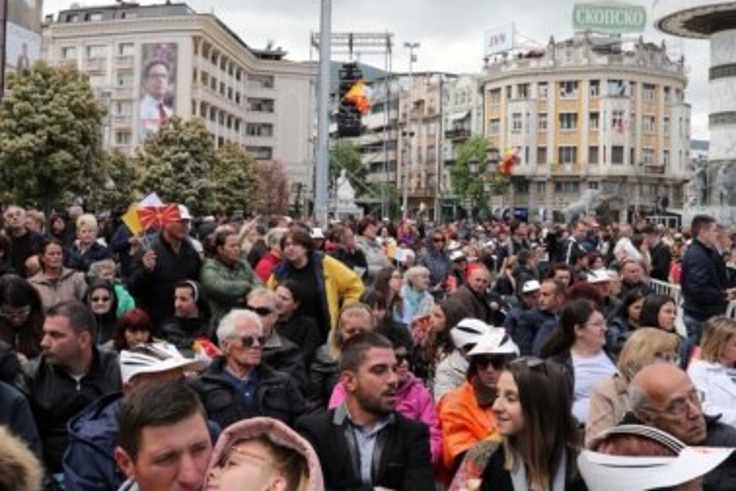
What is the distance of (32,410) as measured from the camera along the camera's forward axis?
4.92 metres

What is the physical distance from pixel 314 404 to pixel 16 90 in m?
31.3

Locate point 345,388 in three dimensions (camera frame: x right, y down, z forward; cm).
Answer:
(-11, 70, 426)

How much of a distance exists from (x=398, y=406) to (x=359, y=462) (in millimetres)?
851

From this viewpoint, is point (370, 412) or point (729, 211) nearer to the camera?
point (370, 412)

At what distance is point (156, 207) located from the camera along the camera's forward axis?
11018mm

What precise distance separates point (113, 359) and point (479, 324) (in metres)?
2.28

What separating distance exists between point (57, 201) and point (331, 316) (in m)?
29.4

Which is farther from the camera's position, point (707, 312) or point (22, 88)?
point (22, 88)

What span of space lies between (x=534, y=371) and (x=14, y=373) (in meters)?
3.12

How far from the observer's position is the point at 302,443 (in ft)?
8.40

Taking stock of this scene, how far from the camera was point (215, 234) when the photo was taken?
27.5 ft

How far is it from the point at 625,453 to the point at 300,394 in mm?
3238

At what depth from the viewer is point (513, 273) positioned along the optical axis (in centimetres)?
1360

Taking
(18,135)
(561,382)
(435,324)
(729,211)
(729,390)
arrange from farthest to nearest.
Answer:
(18,135) > (729,211) > (435,324) > (729,390) > (561,382)

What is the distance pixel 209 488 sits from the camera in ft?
8.24

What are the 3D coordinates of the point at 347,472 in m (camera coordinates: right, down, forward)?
(-0.10, 1.03, 4.00)

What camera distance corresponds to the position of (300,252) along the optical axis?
26.7 feet

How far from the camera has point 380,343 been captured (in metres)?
4.26

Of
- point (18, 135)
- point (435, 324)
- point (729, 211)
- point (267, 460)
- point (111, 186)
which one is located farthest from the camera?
point (111, 186)

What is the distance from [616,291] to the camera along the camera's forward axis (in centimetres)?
1045

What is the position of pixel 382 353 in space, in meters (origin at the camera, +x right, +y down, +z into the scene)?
(0.07, 0.51, 4.17)

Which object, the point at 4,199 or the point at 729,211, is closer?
the point at 729,211
